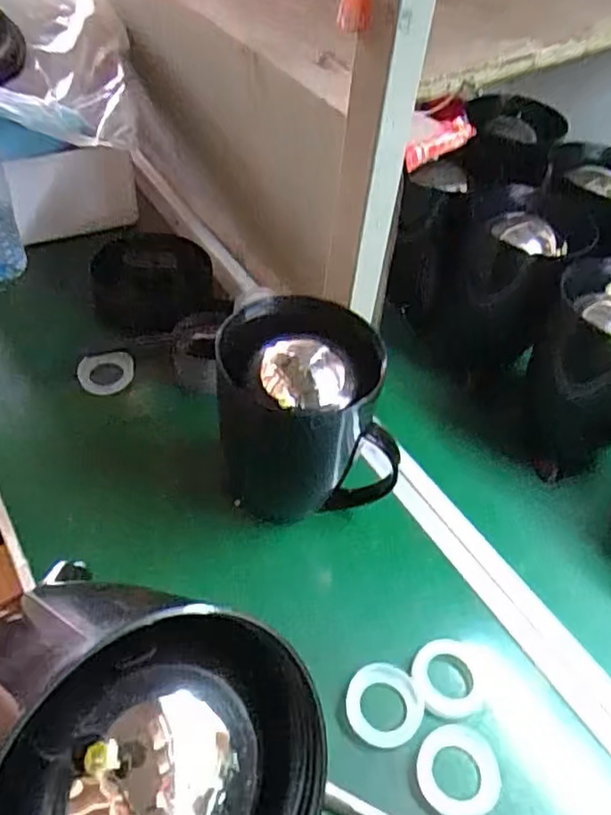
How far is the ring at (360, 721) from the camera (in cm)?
50.1
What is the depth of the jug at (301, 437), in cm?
57.1
